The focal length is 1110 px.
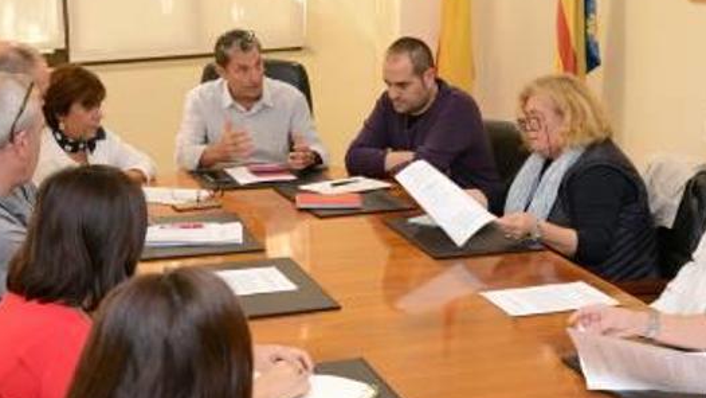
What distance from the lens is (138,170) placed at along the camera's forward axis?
4.01 metres

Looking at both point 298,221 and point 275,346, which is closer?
point 275,346

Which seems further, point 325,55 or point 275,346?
point 325,55

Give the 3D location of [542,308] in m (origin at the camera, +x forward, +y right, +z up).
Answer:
(2.55, 0.44, -0.25)

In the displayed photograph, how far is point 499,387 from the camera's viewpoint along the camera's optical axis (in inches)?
81.2

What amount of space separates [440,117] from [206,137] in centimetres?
101

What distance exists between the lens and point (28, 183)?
2.90 meters

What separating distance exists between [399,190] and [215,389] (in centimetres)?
272

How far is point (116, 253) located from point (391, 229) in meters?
1.55

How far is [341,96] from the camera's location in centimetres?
606

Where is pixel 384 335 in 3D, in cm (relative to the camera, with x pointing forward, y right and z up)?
(237, 7, -29)

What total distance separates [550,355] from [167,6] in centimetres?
380

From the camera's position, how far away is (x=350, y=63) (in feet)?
19.8

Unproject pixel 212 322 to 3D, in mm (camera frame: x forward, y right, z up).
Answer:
(1213, -152, -134)

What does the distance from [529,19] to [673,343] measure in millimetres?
3134

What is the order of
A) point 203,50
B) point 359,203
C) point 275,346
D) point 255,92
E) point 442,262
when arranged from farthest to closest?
point 203,50, point 255,92, point 359,203, point 442,262, point 275,346

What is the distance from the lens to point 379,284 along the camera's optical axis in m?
2.76

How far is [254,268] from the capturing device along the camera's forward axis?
2.88m

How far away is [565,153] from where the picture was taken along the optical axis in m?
3.33

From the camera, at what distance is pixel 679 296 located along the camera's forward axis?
115 inches

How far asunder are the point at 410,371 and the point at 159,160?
3689mm

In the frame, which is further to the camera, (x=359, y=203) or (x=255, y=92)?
(x=255, y=92)

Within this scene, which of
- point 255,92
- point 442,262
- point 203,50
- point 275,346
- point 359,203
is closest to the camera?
point 275,346
